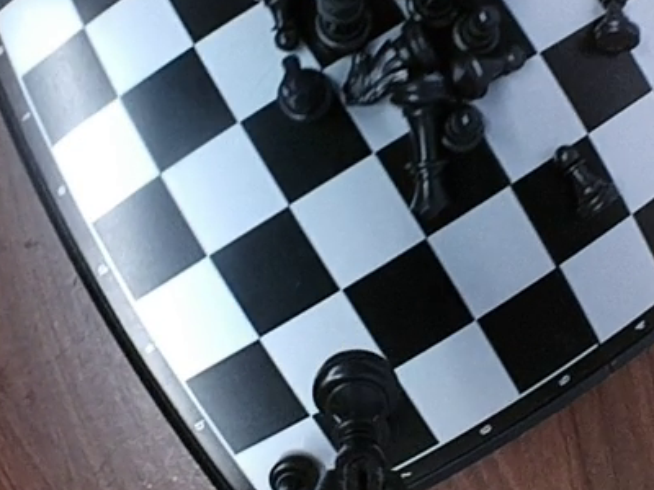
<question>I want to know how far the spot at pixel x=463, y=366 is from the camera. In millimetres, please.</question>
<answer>176 millimetres</answer>
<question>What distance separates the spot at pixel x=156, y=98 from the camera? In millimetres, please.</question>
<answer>176 millimetres</answer>
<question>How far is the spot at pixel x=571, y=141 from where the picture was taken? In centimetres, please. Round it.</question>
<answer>17 centimetres</answer>
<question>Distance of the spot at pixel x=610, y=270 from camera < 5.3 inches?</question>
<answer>nope</answer>
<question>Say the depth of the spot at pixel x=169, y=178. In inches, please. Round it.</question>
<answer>7 inches</answer>
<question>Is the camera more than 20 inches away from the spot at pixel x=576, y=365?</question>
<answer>nope</answer>
